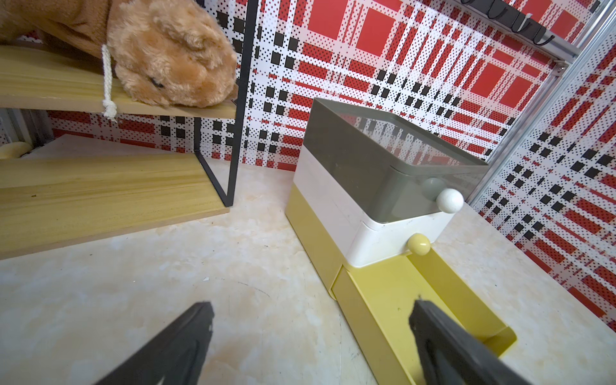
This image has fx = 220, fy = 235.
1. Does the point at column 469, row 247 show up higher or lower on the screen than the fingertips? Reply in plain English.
In the picture, the point at column 469, row 247 appears higher than the fingertips.
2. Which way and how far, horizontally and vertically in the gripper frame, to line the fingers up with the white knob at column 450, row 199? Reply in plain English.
The in-plane displacement from the gripper axis to the white knob at column 450, row 199 amounts to 16.3 centimetres right and 3.6 centimetres down.
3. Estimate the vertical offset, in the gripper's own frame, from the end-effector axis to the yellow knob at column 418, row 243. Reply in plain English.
For the arm to point straight at the yellow knob at column 418, row 243, its up/down shift in the gripper's frame is 10.4 centimetres down.
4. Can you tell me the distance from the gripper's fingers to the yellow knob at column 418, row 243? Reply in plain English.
The gap between the jaw tips and the yellow knob at column 418, row 243 is about 24.5 centimetres.
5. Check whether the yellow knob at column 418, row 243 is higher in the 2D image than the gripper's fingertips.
Yes.
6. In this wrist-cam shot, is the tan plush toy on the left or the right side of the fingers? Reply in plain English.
For alignment with the tan plush toy, the direction of travel is left.
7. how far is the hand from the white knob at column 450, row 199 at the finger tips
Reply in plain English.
The separation between the fingertips and the white knob at column 450, row 199 measures 23.1 centimetres.
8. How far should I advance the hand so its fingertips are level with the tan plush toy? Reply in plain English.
Looking down the gripper's axis, the fingertips are behind the tan plush toy by 17.5 centimetres.
